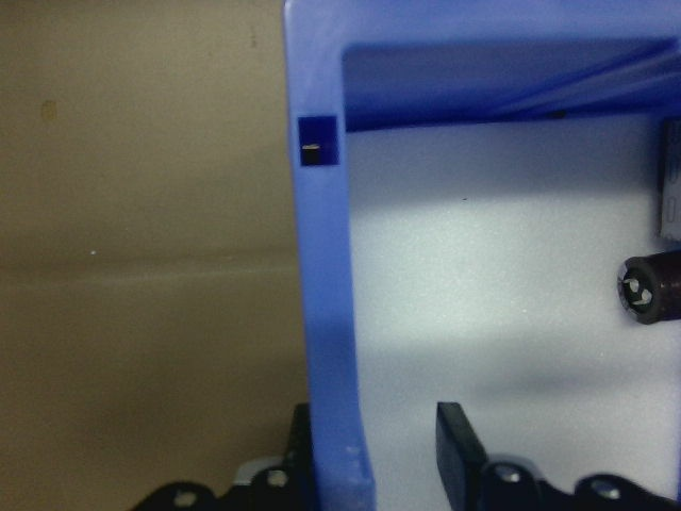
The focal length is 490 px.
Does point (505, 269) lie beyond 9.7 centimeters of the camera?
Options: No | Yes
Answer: Yes
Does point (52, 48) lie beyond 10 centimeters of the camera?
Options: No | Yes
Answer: Yes
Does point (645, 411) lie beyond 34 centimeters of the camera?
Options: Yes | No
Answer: No
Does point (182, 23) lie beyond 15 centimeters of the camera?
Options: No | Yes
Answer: Yes
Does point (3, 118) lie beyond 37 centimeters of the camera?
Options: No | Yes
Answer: No
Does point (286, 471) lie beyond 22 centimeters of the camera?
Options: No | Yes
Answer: No
